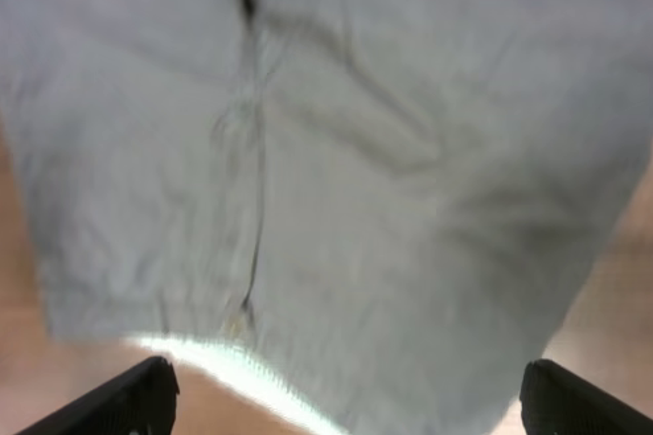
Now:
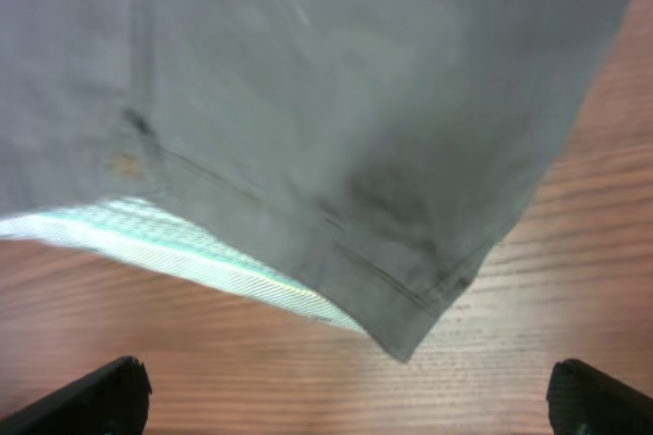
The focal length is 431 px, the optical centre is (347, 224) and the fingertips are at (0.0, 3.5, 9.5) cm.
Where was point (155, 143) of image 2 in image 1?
[251, 316]
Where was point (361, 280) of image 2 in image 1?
out of view
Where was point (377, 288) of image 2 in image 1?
out of view
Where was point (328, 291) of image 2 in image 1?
out of view
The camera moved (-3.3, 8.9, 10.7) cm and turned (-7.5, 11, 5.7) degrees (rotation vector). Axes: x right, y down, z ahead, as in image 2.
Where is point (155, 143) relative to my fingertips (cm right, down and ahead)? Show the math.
Match in image 1: (251, 316)
Lens distortion: small
Corrected for the turn = (251, 316) rotated by (7.5, -11, -5.7) degrees = (170, 276)
Parallax in y = 276 − 143 = 133 px
Pixels from centre = 276 − 224 = 52 px
Depth = (focal length × move down − pixels from centre × move ahead) / parallax = (431 × 8.9 − 52 × 10.7) / 133 = (3835.9 − 556.4) / 133 = 3279.5 / 133 = 24.7 cm
Right of the camera = (x − centre x) × depth / focal length = (155 − 347) × 24.7 / 431 = -11.0 cm
Down from the camera = (y − centre y) × depth / focal length = (143 − 224) × 24.7 / 431 = -4.6 cm
From the fingertips = (right, down, depth) − fingertips = (-11.0, -4.6, 24.7) − (0.0, 3.5, 9.5) = (-11.0, -8.1, 15.2) cm
Is that point where the fingertips would close? no
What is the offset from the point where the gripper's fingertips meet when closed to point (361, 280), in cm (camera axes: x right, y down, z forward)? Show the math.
Match in image 1: out of view, so can't triangulate
Estimated depth ≈ 24.2 cm
Right of the camera = (x − centre x) × depth / focal length = (361 − 347) × 24.2 / 431 = 0.8 cm
Down from the camera = (y − centre y) × depth / focal length = (280 − 224) × 24.2 / 431 = 3.1 cm
From the fingertips = (right, down, depth) − fingertips = (0.8, 3.1, 24.2) − (0.0, 3.5, 9.5) = (0.8, -0.4, 14.7) cm
Is that point where the fingertips would close? no
